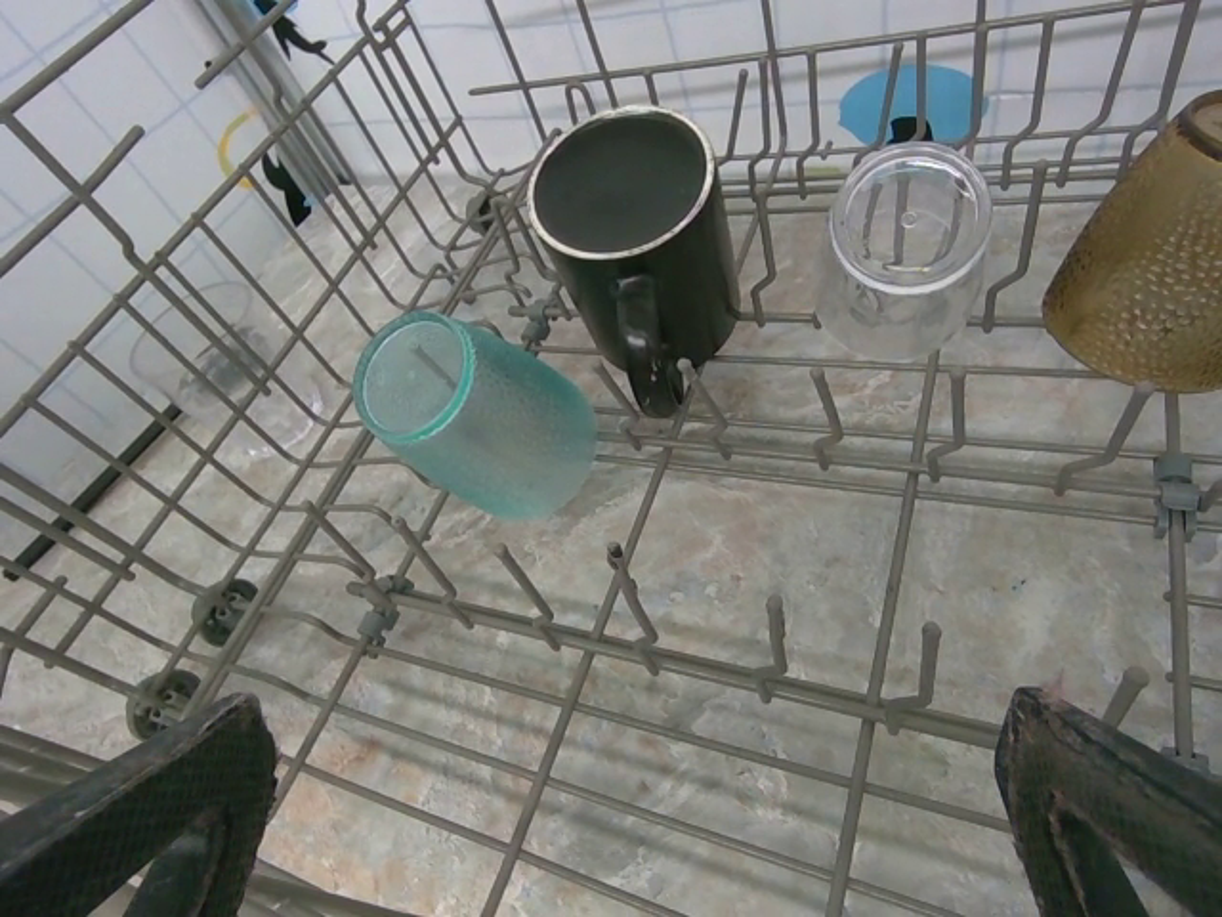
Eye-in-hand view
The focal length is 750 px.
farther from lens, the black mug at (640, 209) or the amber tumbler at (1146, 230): black mug
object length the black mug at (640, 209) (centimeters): 12.3
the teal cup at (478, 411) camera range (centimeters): 28.4
